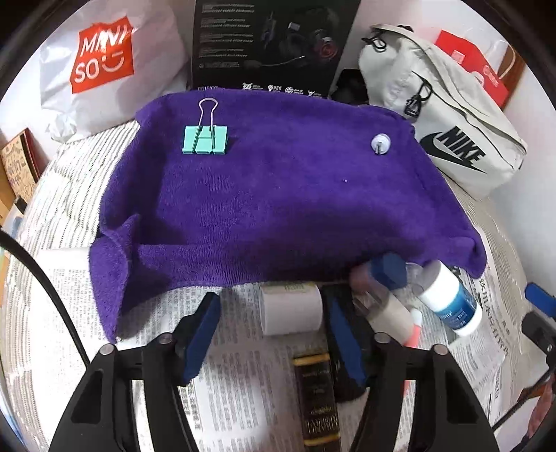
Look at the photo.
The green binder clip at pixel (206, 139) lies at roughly 0.174 metres from the camera.
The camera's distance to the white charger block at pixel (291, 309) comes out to 0.105 metres.
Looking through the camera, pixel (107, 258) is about 0.086 metres away.
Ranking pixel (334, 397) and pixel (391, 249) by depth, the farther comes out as pixel (391, 249).
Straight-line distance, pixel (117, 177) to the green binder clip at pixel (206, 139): 0.090 metres.
